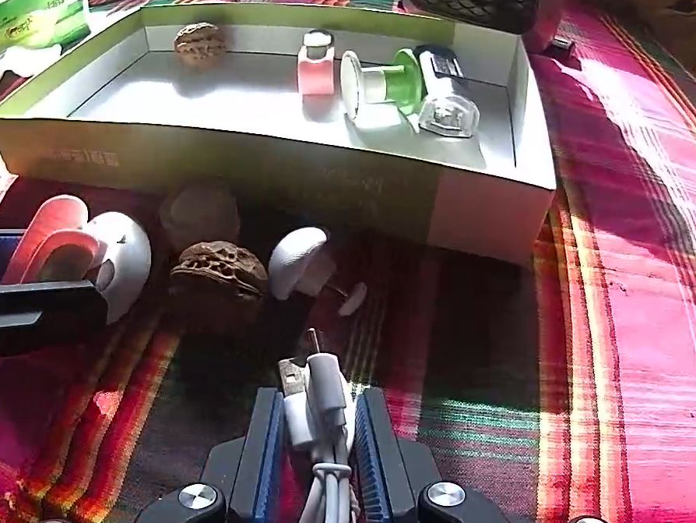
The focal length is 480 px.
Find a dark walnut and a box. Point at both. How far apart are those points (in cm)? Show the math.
Dark walnut: pixel (220, 285), depth: about 13.2 cm
Box: pixel (397, 176), depth: about 14.4 cm
Gap across the image: about 6.2 cm
Depth gap = 14.4 - 13.2 = 1.2 cm
Total distance = sqrt(gap across the image^2 + depth gap^2) = sqrt(6.2^2 + 1.2^2) = 6.3 cm
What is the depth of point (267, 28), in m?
0.26
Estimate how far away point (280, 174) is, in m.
0.16
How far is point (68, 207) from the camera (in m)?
0.14
